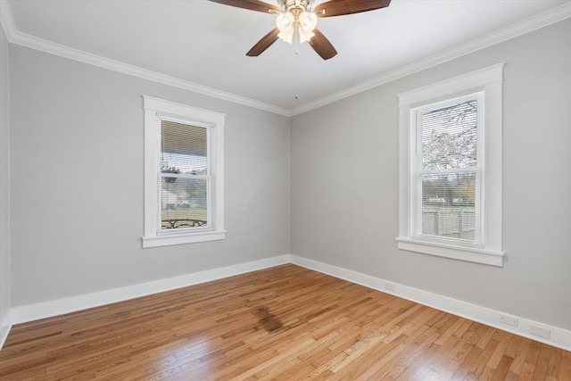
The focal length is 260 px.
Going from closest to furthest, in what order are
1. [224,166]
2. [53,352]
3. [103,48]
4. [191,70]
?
1. [53,352]
2. [103,48]
3. [191,70]
4. [224,166]

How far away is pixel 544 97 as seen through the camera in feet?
7.43

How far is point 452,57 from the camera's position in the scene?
2.80 m

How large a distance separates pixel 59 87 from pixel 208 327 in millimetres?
2961

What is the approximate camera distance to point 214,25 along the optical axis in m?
2.39

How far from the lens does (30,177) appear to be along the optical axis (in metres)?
2.63

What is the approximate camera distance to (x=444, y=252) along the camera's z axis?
9.34ft

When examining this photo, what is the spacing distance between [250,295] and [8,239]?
249cm

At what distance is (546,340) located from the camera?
2219mm

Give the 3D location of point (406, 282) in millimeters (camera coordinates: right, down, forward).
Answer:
(1486, 1130, 3188)

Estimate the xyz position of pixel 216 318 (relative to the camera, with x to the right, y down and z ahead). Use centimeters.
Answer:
(-71, 132, 267)

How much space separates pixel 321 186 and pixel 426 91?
1964 millimetres

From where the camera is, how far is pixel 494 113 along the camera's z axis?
2.51m

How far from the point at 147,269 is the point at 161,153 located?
1516mm

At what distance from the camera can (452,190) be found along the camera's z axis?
2.86 metres

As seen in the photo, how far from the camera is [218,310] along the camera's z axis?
2.88m

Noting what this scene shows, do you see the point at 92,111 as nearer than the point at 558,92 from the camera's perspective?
No

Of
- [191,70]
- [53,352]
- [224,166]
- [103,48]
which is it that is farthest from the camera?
[224,166]

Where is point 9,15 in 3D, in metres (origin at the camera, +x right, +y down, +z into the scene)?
(-2.42, -1.53, 2.27)

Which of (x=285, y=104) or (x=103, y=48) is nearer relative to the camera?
(x=103, y=48)

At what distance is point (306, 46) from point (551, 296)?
3210 millimetres

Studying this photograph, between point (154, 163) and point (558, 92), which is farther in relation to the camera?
point (154, 163)

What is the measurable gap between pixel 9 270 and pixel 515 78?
5.13 m
